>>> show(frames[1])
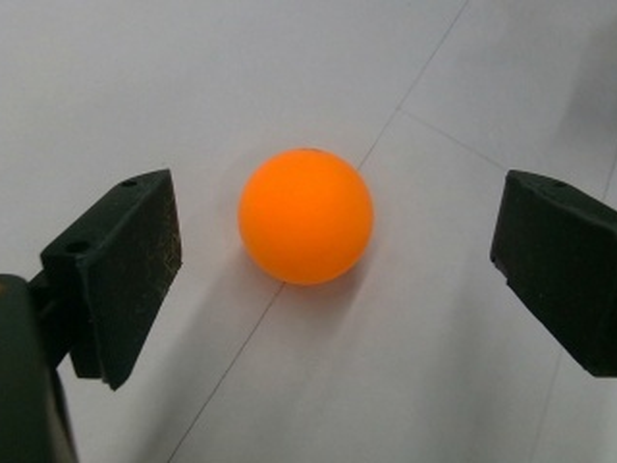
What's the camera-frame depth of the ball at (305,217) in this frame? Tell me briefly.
Close to 10.7 centimeters.

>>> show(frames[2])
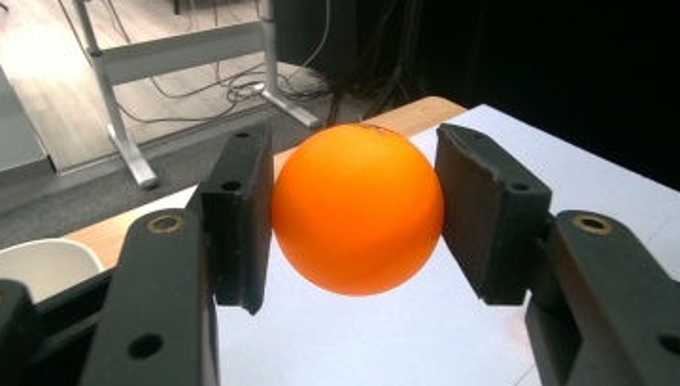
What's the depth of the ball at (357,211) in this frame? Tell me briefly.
9.4 centimeters or so.

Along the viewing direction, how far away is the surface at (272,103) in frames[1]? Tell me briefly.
Depth: 16.7 centimeters.

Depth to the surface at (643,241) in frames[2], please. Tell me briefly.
Depth: 45.4 centimeters.

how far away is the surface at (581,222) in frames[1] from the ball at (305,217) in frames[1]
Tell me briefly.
Close to 6.0 centimeters.

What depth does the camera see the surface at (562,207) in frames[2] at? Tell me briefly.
Roughly 49.2 centimeters from the viewpoint.

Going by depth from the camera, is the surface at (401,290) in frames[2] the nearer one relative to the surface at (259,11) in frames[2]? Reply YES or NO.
YES.

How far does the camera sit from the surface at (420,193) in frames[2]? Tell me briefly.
Looks like 9.8 centimeters.

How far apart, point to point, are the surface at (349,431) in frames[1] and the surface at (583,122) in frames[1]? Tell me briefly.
Approximately 17.1 centimeters.

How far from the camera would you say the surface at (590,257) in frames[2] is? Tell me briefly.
Roughly 6.8 centimeters from the viewpoint.

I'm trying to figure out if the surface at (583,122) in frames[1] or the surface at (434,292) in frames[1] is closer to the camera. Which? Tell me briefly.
The surface at (434,292) in frames[1] is the nearer one.

